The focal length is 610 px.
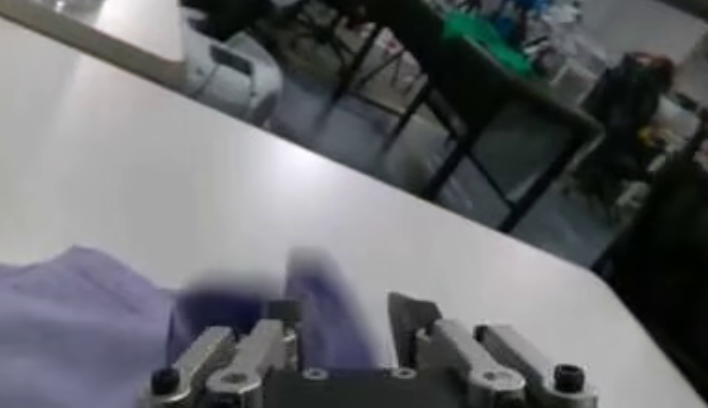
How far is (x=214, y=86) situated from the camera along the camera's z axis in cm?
214.4

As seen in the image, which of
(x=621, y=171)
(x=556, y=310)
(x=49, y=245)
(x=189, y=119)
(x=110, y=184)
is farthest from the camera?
(x=621, y=171)

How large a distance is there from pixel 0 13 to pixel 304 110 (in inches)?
101.90

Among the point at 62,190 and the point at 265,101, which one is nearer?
the point at 62,190

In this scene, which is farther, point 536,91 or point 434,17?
point 434,17

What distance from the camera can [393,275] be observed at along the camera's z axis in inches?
20.39

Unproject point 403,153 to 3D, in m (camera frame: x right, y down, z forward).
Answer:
(0.264, -0.285, 3.408)

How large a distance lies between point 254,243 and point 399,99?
3.857 meters

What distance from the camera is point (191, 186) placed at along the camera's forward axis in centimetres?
44.7

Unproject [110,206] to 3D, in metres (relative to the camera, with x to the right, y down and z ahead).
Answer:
(-0.154, 0.002, 0.376)

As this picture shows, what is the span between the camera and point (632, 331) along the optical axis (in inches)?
29.51

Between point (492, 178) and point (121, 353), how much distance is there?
2725 mm

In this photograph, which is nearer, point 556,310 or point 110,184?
point 110,184

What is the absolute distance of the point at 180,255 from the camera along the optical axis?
38.0cm

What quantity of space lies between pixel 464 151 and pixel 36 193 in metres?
2.197

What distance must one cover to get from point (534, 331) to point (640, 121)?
177.43 inches

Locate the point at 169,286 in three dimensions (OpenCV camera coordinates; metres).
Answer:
(-0.108, 0.048, 0.351)

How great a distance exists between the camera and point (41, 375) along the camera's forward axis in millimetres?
262

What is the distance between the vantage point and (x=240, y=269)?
404mm

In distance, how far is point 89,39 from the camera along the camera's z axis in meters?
0.560

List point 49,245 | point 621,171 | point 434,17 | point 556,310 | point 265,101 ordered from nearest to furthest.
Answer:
1. point 49,245
2. point 556,310
3. point 265,101
4. point 434,17
5. point 621,171

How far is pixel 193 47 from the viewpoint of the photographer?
2.151m

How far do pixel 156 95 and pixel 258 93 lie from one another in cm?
178.0
